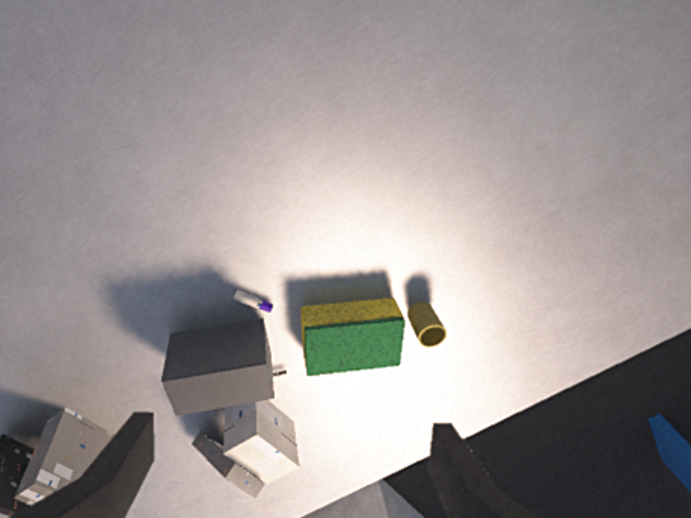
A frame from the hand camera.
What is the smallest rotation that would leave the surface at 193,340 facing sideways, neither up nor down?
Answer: approximately 0°
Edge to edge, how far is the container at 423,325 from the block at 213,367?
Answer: approximately 6.3 in
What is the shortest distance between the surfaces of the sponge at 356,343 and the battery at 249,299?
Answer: approximately 1.2 in
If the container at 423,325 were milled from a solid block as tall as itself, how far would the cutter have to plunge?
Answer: approximately 1.5 in
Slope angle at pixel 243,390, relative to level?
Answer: approximately 0°
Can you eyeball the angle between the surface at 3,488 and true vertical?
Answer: approximately 29°
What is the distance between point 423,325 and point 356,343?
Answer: approximately 2.9 in
